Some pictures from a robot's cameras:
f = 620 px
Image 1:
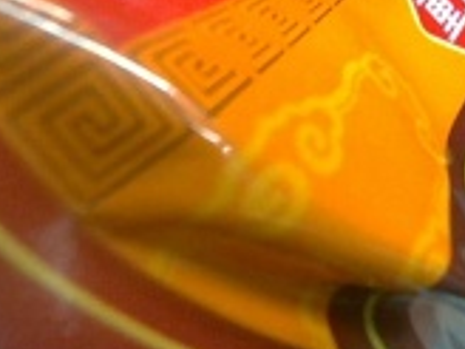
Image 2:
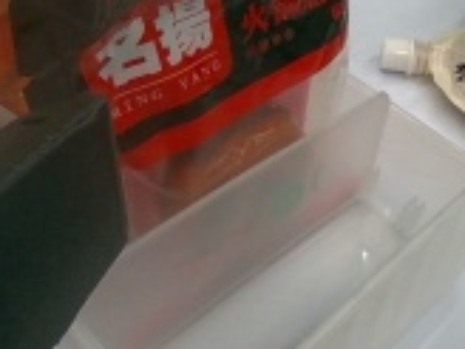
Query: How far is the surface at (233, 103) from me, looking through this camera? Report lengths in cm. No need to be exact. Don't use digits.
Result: Eighteen centimetres
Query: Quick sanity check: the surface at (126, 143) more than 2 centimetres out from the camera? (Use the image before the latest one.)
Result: Yes
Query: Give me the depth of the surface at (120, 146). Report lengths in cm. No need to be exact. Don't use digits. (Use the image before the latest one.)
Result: Four centimetres
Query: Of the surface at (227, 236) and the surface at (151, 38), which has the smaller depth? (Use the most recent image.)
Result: The surface at (151, 38)
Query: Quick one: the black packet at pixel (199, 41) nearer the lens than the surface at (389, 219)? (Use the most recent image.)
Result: Yes
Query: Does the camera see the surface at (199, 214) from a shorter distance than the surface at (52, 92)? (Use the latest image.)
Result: No
